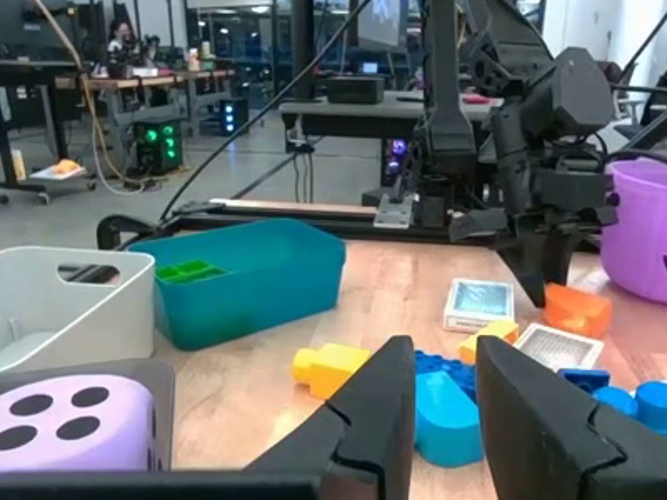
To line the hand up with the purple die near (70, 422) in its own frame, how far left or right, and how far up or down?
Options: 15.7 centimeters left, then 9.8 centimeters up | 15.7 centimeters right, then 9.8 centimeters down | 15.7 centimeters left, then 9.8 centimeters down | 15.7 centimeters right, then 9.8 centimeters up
15.7 centimeters left, then 9.8 centimeters down
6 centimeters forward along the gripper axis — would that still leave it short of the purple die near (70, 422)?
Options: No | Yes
Yes
